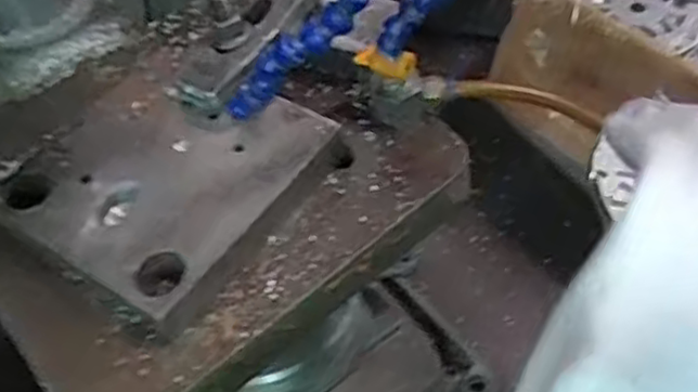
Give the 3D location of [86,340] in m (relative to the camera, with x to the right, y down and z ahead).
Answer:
(-0.138, 0.077, 0.404)

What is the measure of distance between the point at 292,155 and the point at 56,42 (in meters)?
0.250

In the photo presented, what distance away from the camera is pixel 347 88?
1.619 ft

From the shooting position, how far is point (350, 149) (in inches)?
18.03

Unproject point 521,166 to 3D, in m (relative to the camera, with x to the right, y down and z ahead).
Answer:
(0.192, -0.033, 0.808)

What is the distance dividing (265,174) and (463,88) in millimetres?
136

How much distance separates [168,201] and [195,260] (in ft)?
0.154

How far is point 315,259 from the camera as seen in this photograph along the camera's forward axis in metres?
0.414

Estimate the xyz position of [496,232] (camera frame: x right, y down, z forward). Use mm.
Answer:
(160, 39, 786)

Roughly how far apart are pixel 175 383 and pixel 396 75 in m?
0.211

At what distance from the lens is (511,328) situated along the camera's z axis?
2.298 feet

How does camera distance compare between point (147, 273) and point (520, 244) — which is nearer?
point (147, 273)

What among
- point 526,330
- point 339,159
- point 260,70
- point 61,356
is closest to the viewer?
point 260,70

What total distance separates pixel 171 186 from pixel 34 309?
0.098 metres

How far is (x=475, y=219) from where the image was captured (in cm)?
79.6

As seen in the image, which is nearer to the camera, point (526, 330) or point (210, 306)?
point (210, 306)

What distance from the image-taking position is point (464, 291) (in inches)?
29.19

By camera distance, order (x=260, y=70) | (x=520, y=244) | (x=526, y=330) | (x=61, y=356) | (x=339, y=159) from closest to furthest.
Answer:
(x=260, y=70), (x=61, y=356), (x=339, y=159), (x=526, y=330), (x=520, y=244)

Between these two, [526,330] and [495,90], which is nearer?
[495,90]

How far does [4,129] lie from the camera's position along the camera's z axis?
52.4 centimetres

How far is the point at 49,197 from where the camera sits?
1.445 feet

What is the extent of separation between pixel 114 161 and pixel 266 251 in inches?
4.25

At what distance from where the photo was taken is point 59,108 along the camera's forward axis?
0.521 metres
